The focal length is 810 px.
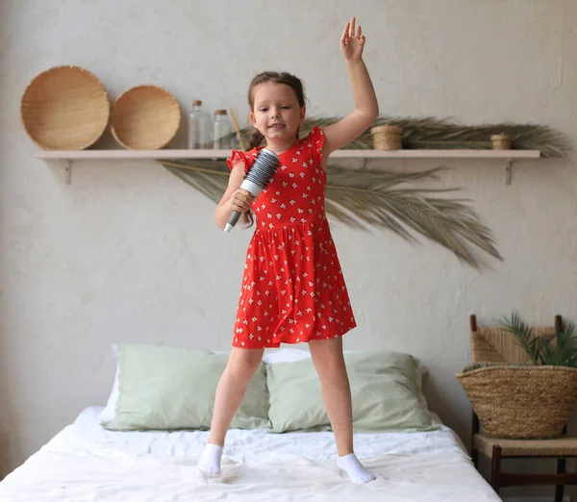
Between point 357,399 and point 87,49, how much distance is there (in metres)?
1.90

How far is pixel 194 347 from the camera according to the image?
11.8 feet

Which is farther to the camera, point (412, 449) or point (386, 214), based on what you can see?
point (386, 214)

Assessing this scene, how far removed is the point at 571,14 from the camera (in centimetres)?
352

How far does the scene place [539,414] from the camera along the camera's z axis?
3.14 metres

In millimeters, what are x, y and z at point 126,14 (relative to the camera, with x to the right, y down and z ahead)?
(-709, -1033, 3559)

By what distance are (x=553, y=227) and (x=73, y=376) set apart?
220cm

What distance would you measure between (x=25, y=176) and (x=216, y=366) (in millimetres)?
1222

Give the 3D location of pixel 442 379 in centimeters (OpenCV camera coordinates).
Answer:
(68, 56, 356)

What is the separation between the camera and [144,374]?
326cm

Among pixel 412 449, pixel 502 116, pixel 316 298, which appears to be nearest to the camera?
pixel 316 298

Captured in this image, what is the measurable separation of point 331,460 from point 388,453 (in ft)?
0.81

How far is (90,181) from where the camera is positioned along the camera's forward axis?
3580 mm

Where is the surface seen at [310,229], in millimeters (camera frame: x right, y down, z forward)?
(64, -64, 2393)

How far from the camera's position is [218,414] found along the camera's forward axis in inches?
94.6

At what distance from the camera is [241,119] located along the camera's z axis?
11.5 feet

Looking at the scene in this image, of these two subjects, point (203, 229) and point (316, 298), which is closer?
point (316, 298)

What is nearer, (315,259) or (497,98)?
(315,259)

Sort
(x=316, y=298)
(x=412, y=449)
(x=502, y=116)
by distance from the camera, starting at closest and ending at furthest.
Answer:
(x=316, y=298)
(x=412, y=449)
(x=502, y=116)

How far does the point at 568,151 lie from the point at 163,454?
6.97ft

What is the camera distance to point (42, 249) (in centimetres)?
359

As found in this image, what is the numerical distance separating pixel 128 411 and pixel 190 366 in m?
0.30

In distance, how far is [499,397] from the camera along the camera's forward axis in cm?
315
